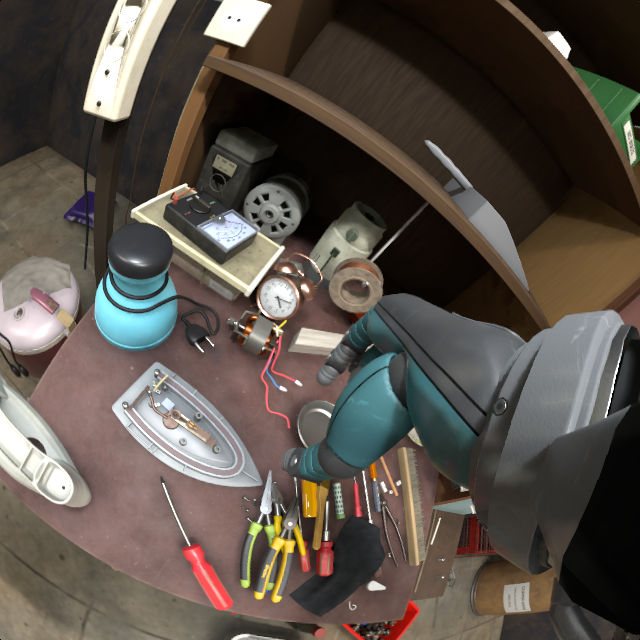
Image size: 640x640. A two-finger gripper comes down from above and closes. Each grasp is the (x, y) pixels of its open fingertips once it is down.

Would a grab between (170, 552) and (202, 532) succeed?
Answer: Yes

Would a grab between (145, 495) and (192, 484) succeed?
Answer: No

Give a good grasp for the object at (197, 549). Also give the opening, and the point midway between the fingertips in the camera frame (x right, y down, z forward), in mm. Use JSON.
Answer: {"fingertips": [[171, 551], [206, 539]], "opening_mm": 44, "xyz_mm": [-143, 247, 201]}

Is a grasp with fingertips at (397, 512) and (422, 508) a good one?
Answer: Yes

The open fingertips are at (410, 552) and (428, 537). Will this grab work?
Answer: No

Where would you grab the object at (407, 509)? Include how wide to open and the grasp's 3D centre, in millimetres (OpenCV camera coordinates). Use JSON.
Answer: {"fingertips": [[394, 501], [422, 499]], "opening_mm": 77, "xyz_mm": [158, 318, 389]}

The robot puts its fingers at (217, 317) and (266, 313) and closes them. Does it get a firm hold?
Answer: No

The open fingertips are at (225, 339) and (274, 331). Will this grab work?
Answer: Yes

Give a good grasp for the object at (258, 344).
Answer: [[227, 344], [274, 331]]

